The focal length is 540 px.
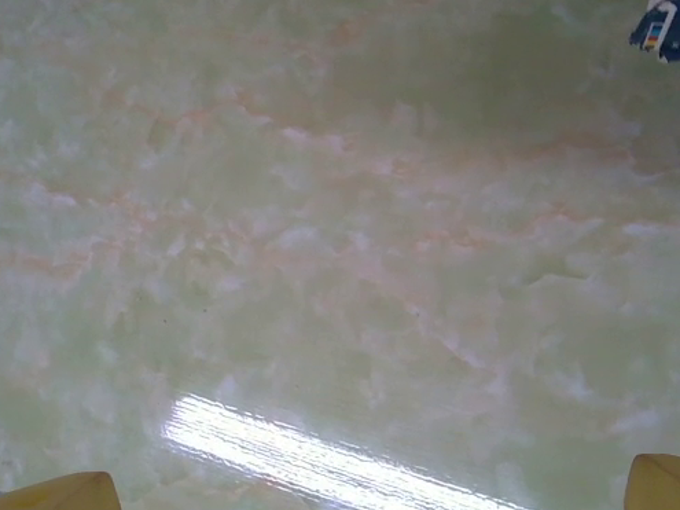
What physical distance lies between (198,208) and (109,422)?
0.139 m

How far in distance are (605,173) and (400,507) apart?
193 millimetres

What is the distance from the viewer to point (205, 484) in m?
0.299

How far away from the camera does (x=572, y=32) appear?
252mm

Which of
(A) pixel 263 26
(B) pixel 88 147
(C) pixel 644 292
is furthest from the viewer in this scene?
(B) pixel 88 147

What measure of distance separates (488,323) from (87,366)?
0.776 feet

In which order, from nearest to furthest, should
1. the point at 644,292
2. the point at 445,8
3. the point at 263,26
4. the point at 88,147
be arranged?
the point at 644,292, the point at 445,8, the point at 263,26, the point at 88,147

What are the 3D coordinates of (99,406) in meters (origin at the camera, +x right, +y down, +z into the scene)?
(-0.144, 0.091, 0.320)

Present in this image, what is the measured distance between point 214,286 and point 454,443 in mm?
153

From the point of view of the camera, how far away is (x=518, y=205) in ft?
0.841

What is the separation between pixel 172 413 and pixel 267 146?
0.160 meters

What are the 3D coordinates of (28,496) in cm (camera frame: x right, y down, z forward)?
(-4.7, 3.7, 8.1)

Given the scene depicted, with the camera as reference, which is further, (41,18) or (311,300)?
(41,18)

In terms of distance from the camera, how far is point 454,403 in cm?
26.2

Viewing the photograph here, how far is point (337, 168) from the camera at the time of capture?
28.3 cm

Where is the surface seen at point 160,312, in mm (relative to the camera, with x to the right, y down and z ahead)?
(-104, 33, 311)

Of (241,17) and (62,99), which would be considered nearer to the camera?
(241,17)

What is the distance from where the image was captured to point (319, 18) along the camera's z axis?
0.948 ft

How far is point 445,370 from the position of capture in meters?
0.263

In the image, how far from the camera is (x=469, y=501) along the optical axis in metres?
0.258

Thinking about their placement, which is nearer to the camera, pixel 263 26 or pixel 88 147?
pixel 263 26

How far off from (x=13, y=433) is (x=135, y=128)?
0.680 ft

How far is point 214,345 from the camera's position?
0.300m
